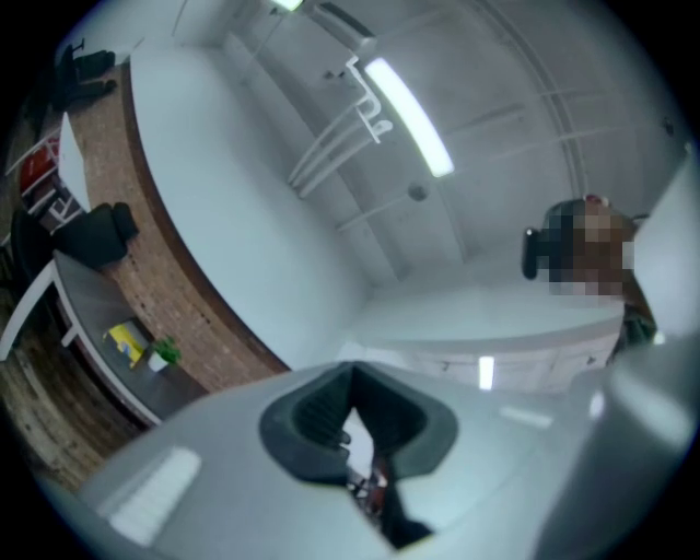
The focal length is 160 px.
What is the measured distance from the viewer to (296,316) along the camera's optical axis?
5.074 feet

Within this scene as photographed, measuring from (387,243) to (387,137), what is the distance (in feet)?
4.117

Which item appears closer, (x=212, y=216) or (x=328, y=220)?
(x=212, y=216)

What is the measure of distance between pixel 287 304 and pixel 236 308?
0.459 meters

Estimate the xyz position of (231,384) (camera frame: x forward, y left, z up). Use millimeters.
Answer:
(1079, 1022, -882)

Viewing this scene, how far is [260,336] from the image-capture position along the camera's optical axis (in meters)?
1.264

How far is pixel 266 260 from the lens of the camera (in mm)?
1416

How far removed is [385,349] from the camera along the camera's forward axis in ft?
5.475

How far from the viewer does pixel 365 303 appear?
2294 millimetres

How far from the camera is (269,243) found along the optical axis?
1466mm

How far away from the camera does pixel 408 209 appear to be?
178.8 cm

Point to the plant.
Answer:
(165,354)

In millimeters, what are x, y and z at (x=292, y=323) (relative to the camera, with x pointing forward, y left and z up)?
(1502, 564, -406)

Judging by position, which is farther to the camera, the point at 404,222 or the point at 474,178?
the point at 404,222

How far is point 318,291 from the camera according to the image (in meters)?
1.790

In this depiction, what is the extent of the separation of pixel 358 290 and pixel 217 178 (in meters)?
2.057

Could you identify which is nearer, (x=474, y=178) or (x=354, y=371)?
(x=354, y=371)

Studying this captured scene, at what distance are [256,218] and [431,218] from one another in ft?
6.080
